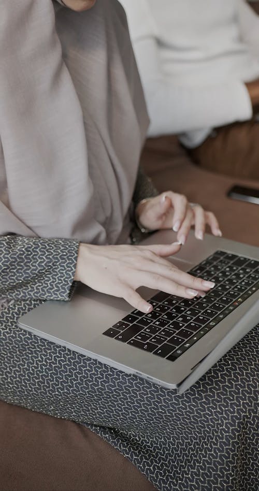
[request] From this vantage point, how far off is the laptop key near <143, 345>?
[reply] 103.4 centimeters
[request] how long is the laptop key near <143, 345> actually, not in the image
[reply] 3.3 centimeters
